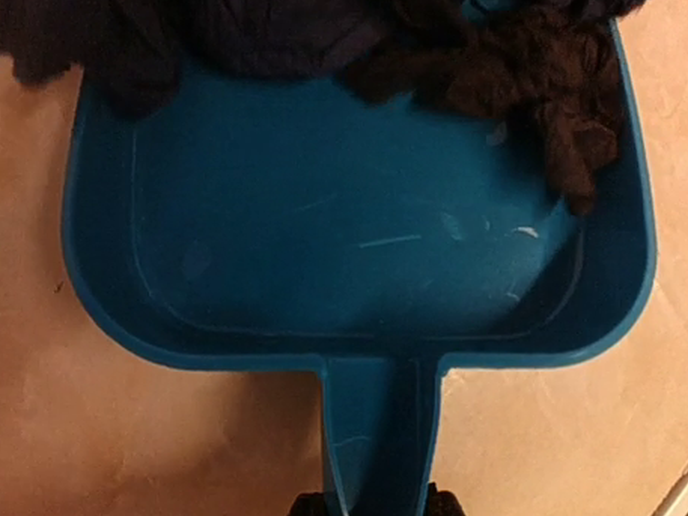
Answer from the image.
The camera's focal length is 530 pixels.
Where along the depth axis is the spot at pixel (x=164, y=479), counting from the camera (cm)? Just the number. 10.9
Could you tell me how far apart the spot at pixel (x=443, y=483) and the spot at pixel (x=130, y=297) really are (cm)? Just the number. 8.3
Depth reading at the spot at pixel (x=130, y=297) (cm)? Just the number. 10.0
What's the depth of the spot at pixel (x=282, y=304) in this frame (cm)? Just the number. 11.1
